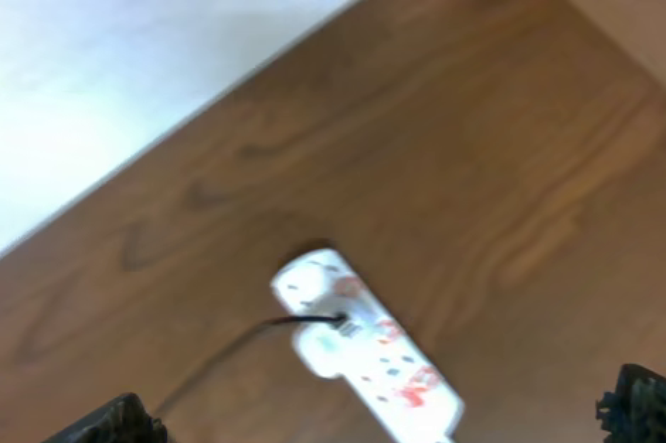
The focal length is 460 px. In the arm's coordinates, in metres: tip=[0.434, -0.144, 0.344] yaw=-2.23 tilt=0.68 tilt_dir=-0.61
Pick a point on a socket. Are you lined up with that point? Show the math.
Socket: at (369, 353)
Going straight down, the gripper lands at: (378, 383)
Gap right in the picture ≈ -0.008 m
Gap up in the picture ≈ 0.027 m
Picture right, in the arm's axes = (cos(yaw), sin(yaw)) = (cos(-2.23), sin(-2.23)) = (-0.612, -0.790)
Picture up, in the arm's axes = (-sin(yaw), cos(yaw)) = (0.790, -0.612)
Move = gap right · picture right + gap up · picture up = -0.008 · (-0.612, -0.790) + 0.027 · (0.790, -0.612) = (0.026, -0.010) m
Target = tip + move = (0.434, -0.144) + (0.026, -0.010) = (0.460, -0.154) m
Length of the move = √(0.026² + (-0.010)²) = 0.028 m
Lined up (within 0.02 m)? 0.028 ≥ 0.02, so no
